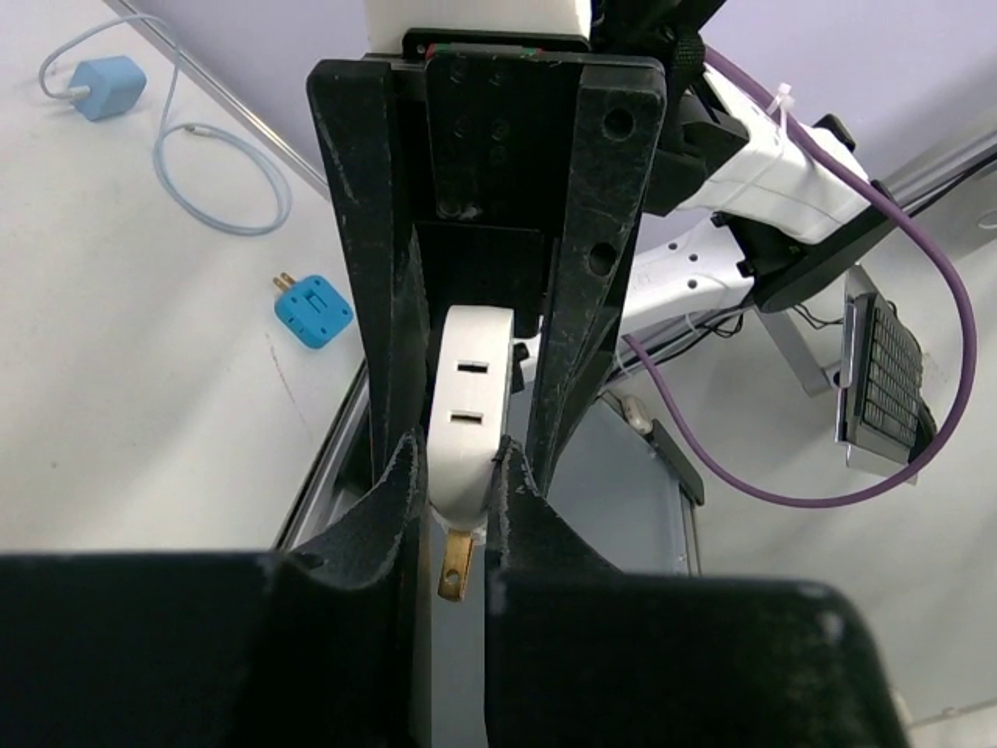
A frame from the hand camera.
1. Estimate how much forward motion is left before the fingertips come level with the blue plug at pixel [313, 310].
305 millimeters.
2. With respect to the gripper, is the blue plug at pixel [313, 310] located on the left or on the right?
Left.
